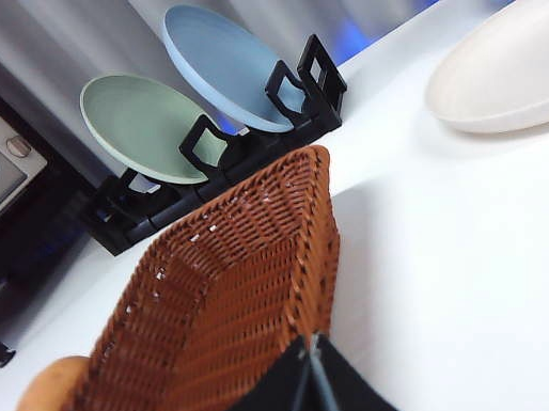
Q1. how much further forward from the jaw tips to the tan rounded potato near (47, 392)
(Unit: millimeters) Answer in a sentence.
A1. Projected onto the approach axis, the distance from the fingertips to the tan rounded potato near (47, 392) comes to 169 millimeters.

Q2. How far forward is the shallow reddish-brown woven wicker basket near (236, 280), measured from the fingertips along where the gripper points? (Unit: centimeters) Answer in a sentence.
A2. The along-axis distance from the fingertips to the shallow reddish-brown woven wicker basket near (236, 280) works out to 26.9 centimeters.

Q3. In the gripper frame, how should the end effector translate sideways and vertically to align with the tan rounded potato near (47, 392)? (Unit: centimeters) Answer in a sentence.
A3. To line the gripper up with the tan rounded potato near (47, 392) in its own frame, it should move 18.0 centimeters to the left and 13.5 centimeters down.

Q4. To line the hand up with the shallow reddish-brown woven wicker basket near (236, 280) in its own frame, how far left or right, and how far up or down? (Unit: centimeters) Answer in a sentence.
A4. To center the shallow reddish-brown woven wicker basket near (236, 280) on the tool axis, the gripper moves 6.3 centimeters to the left and 9.6 centimeters down.

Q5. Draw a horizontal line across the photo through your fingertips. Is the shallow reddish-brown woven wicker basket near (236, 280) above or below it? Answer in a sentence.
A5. In the photo, the shallow reddish-brown woven wicker basket near (236, 280) is above the fingertips.

